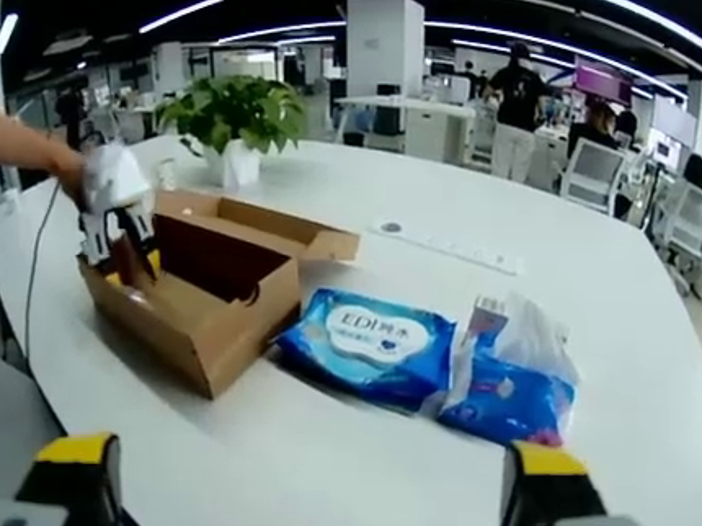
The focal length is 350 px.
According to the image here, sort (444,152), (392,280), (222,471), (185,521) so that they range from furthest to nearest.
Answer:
(444,152) > (392,280) > (222,471) > (185,521)

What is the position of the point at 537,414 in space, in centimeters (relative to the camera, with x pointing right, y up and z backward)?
(17.6, -13.4, -26.0)

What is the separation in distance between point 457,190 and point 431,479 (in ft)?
2.544

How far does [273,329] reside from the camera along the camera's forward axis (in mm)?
366

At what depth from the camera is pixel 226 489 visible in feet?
0.746

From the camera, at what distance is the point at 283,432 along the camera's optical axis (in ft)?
0.935

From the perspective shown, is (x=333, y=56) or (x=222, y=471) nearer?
(x=222, y=471)

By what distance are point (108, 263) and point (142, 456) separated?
0.258 metres

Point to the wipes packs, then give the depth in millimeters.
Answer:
(371, 340), 345 millimeters

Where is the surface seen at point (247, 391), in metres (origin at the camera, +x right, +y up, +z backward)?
(-0.104, -0.131, -0.322)

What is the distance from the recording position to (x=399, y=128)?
473.4 centimetres

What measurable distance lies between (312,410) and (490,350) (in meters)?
0.181

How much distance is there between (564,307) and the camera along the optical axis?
1.527ft

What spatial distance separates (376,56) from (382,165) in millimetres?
5048

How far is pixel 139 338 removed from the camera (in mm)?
342

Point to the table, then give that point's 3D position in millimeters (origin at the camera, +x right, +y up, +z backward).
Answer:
(428,484), at (72, -187, -245)

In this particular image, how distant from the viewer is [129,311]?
317mm

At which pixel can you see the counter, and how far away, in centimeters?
[346, 484], 24.4 centimeters

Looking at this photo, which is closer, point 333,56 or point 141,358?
point 141,358

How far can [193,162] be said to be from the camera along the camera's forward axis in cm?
109.8
